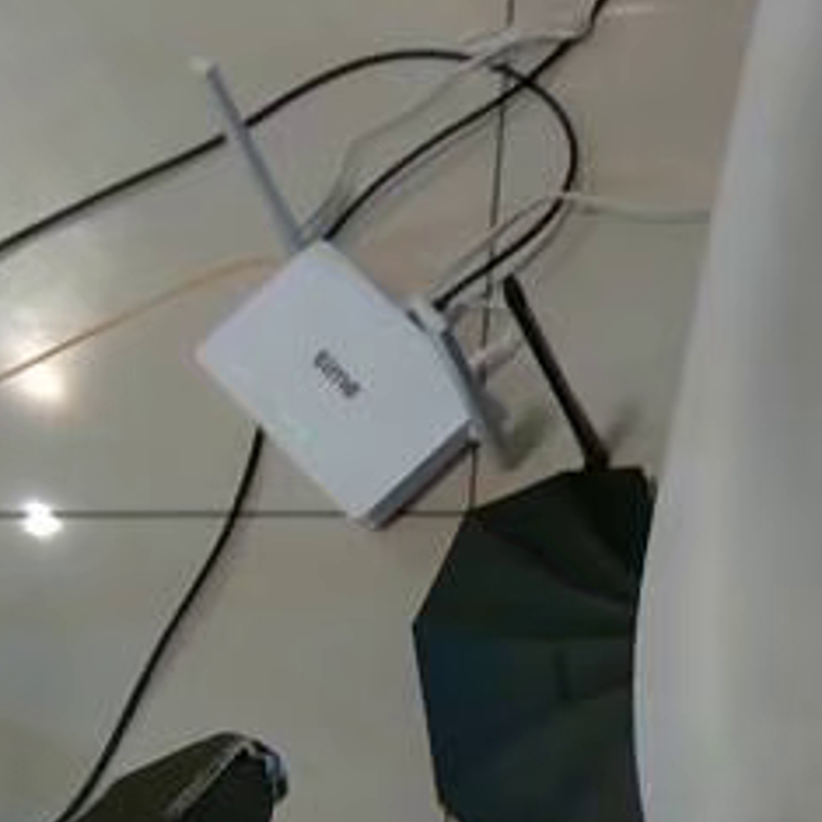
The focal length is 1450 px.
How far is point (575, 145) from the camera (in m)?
0.89
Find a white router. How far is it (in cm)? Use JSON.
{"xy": [362, 390], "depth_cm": 83.2}
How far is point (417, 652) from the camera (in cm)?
79.5
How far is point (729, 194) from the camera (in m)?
0.35
